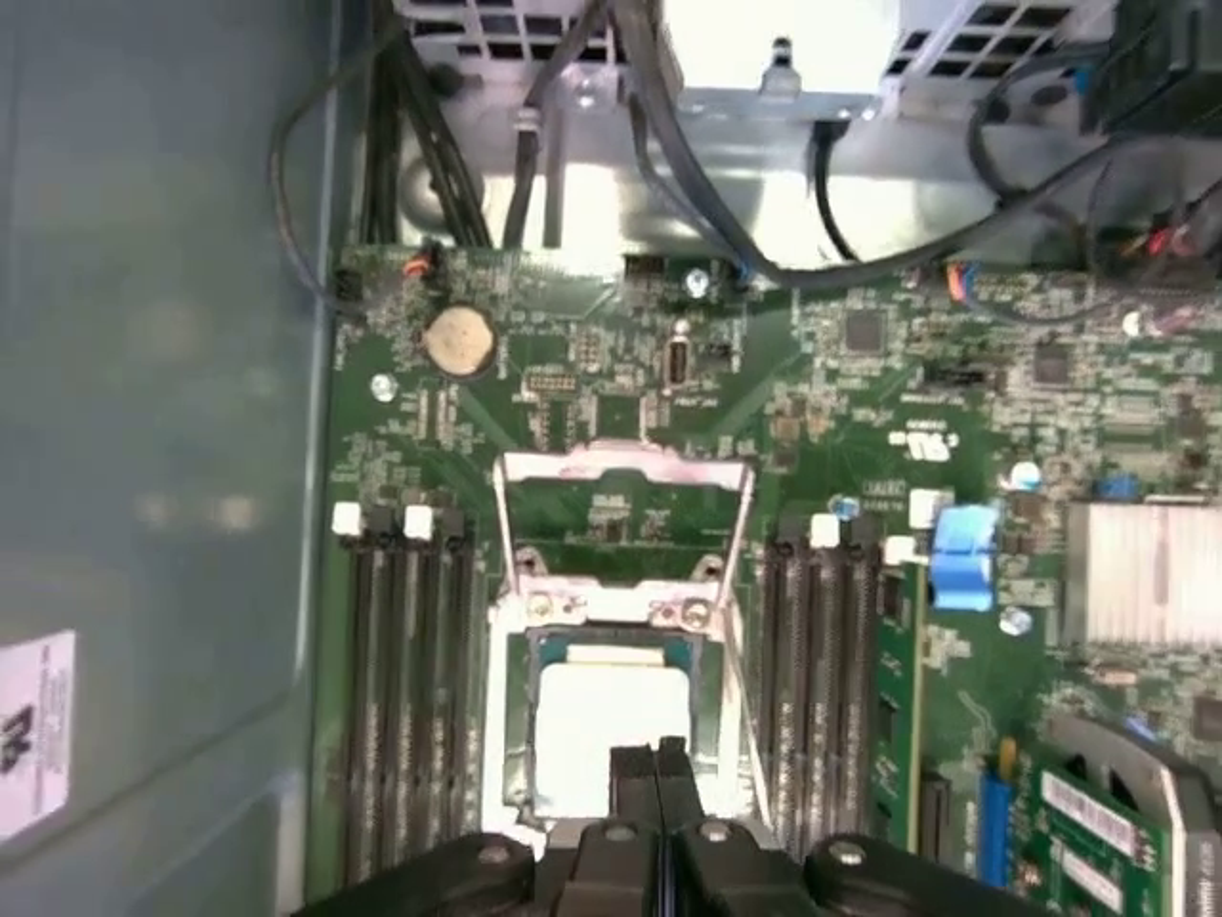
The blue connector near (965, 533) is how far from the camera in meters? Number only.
0.224

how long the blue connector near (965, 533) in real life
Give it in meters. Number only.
0.031

